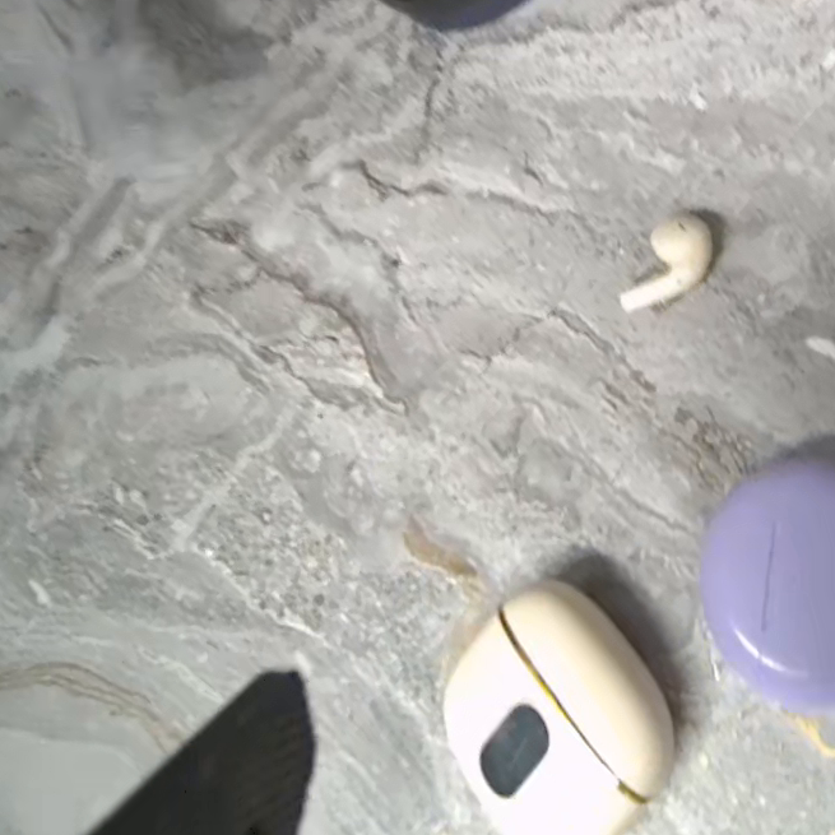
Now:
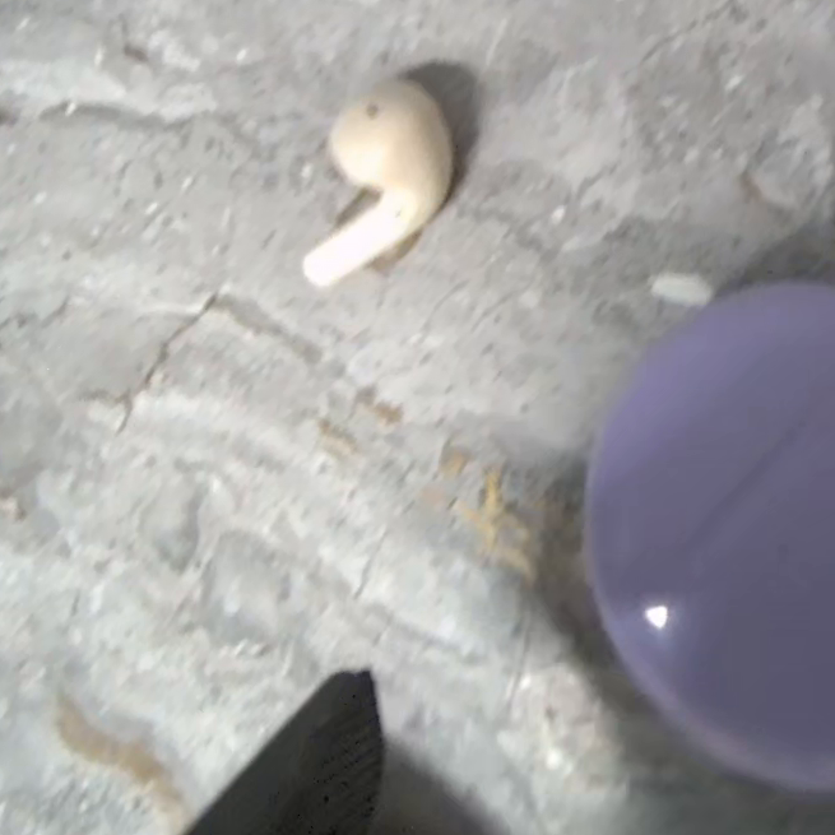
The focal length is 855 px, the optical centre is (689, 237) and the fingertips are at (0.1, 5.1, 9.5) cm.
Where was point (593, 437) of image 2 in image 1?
[761, 415]
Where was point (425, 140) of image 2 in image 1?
[703, 246]
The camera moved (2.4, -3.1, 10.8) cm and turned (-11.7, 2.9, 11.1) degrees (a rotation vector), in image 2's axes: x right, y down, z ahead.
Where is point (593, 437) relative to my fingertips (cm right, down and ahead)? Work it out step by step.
Match in image 1: (761, 415)
Lens distortion: small
Without the rotation = (761, 415) rotated by (11.7, -2.9, -11.1) degrees = (732, 226)
Disparity in y = 226 - 437 = -211 px
Pixels from centre = 226 - 237 = -11 px
Depth = (focal length × move down - pixels from centre × move ahead) / disparity = (855 × (-3.1) - (-11) × 10.8) / (-211) = (-2650.5 - (-118.8)) / (-211) = -2531.7 / (-211) = 12.0 cm
Right of the camera ≈ -1.3 cm
Down from the camera ≈ 2.6 cm
Offset = (right, down, depth) - fingertips = (-1.3, 2.6, 12.0) - (0.1, 5.1, 9.5) = (-1.4, -2.5, 2.5) cm
If I closed now, would that point be between the fingertips? no
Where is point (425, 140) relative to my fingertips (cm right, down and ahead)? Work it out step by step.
Match in image 1: (703, 246)
Lens distortion: small
Without the rotation = (703, 246) rotated by (11.7, -2.9, -11.1) degrees = (644, 72)
Disparity in x = 644 - 425 = 219 px
Pixels from centre = 644 - 689 = -45 px
Depth = (focal length × move right - pixels from centre × move ahead) / disparity = (855 × 2.4 - (-45) × 10.8) / 219 = (2052 - (-486)) / 219 = 2538 / 219 = 11.6 cm
Right of the camera = (x - centre x) × depth / focal length = (425 - 689) × 11.6 / 855 = -3.6 cm
Down from the camera = (y - centre y) × depth / focal length = (140 - 237) × 11.6 / 855 = -1.3 cm
Offset = (right, down, depth) - fingertips = (-3.6, -1.3, 11.6) - (0.1, 5.1, 9.5) = (-3.7, -6.4, 2.1) cm
If I closed now, would that point be between the fingertips? no
